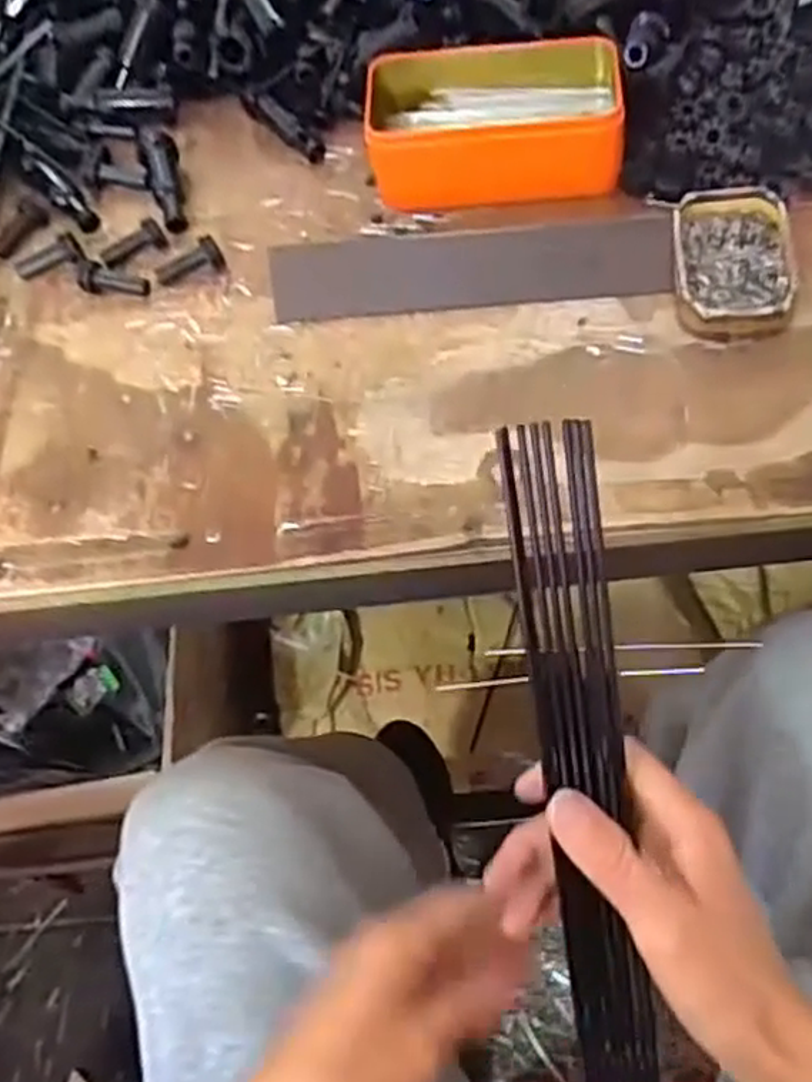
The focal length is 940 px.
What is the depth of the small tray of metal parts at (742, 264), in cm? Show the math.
Opposite edges: (734, 189), (734, 339)
Real span ≈ 8.0 cm
Apparent span = 339 − 189 = 150 px
Distance = focal length × real span ÷ apparent span = 940 × 8.0 ÷ 150 = 50.1 cm
